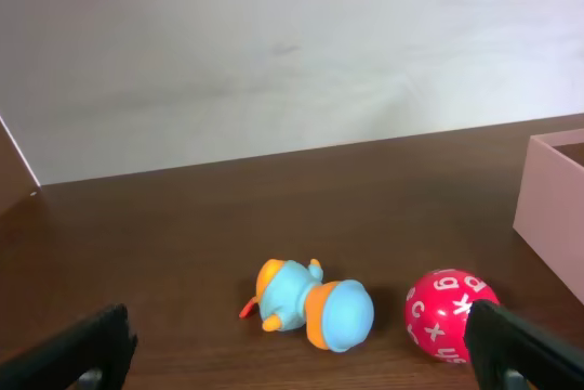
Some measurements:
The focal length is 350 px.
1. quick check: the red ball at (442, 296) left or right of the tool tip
I'd say right.
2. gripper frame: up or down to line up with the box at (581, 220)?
In the end effector's frame, the vertical direction toward the box at (581, 220) is down.
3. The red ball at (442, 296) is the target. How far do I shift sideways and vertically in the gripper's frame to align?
Move 3.7 in to the right and 3.5 in down.
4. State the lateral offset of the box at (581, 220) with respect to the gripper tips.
That's 8.2 in to the right.
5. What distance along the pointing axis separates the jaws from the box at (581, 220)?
Roughly 6.1 in.
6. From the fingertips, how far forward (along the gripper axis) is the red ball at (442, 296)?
The red ball at (442, 296) is 4.3 in ahead.
